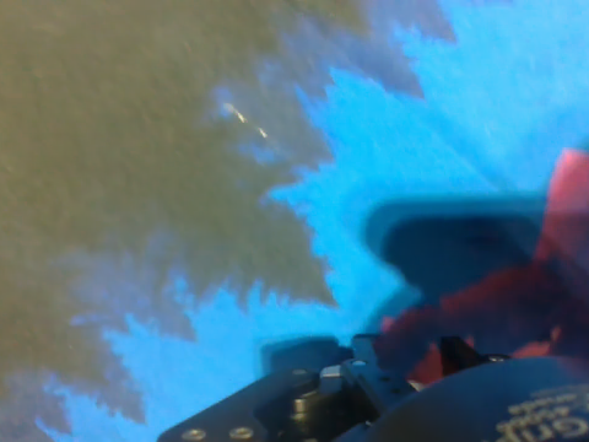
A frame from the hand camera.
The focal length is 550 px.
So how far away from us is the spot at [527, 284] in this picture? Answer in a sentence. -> It's roughly 8.5 inches from the lens.
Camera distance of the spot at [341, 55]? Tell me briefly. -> About 8.3 inches.
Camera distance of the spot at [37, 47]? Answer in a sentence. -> The spot at [37, 47] sits about 8.4 inches away.
